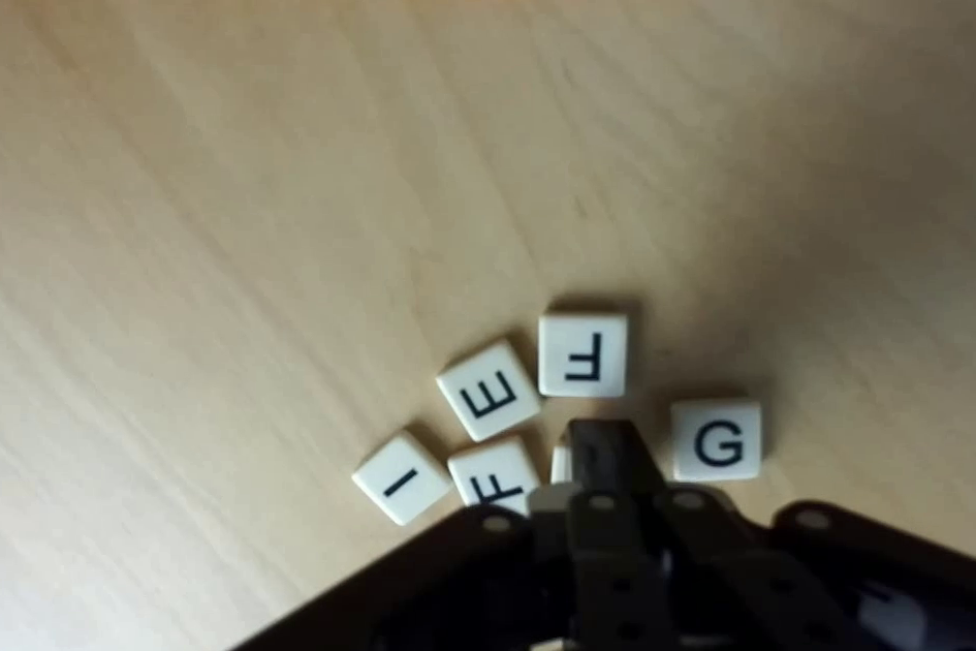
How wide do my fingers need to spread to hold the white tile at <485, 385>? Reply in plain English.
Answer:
Maybe 1.9 cm.
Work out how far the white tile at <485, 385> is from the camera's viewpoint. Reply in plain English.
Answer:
The depth is 17.0 cm.
